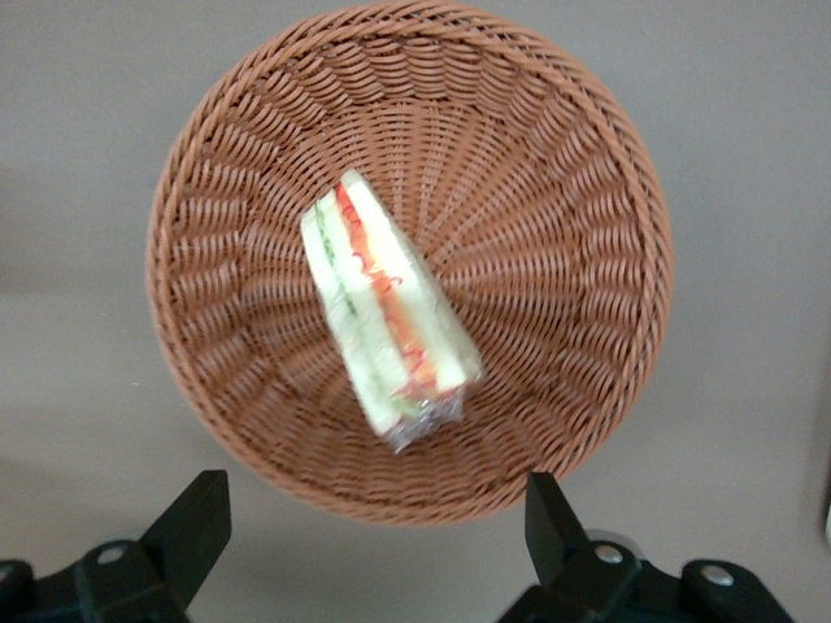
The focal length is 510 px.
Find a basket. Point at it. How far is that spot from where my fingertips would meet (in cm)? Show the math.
Where the fingertips would meet: pixel (381, 479), depth ≈ 16.3 cm
Basket: pixel (571, 196), depth ≈ 30.4 cm
Forward = object depth − fingertip depth = 30.4 − 16.3 = 14.1 cm
Right of the fingertips ≈ 10.5 cm
Down from the fingertips ≈ -12.6 cm
Straight-line distance = √(forward² + right² + down²) = √(14.1² + 10.5² + (-12.6)²) = 21.6 cm
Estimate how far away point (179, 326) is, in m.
0.29
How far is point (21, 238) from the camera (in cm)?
33.8
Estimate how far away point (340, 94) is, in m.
0.29
